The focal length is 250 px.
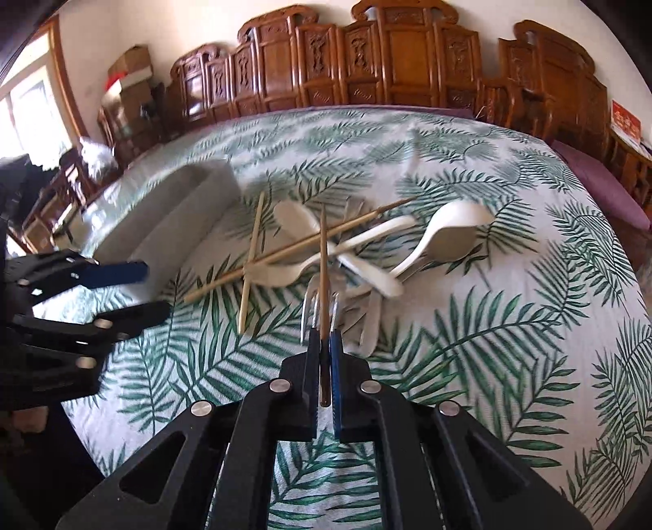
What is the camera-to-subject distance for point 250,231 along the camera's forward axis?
258 mm

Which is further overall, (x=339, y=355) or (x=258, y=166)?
(x=258, y=166)

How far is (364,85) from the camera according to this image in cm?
95.1

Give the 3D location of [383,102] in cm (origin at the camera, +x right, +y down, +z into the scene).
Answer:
(28.3, -83.4, 97.7)

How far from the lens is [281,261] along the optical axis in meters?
0.22

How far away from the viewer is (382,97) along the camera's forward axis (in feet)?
3.16

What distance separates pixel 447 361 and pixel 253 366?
0.422 ft

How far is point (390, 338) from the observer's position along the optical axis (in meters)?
0.16

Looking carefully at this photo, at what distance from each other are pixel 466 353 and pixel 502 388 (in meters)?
0.04

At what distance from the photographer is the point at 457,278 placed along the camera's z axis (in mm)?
180

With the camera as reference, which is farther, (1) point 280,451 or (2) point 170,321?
(2) point 170,321

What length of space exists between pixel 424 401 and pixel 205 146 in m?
0.72

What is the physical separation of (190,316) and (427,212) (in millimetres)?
248

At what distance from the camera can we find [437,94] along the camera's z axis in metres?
0.85

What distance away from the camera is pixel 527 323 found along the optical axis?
0.14 meters

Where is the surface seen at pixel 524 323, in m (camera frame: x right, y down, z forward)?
(0.150, 0.036, 0.143)

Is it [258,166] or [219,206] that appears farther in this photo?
[258,166]

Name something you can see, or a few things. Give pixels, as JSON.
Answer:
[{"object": "metal fork", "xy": [314, 288]}, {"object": "dark chopstick", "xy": [323, 261]}]
